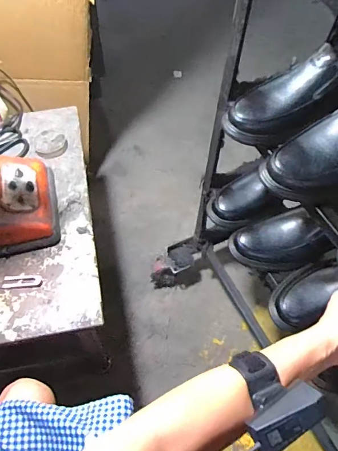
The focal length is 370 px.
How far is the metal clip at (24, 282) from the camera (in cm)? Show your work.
Edges: (2, 283), (43, 280)
True size: about 7.5 cm
Size in pixels = sqrt((43 - 2)^2 + (283 - 280)^2) = 41 px
Distance from the camera = focal length * true size / size in pixels = 370 * 7.5 / 41 = 67.7 cm
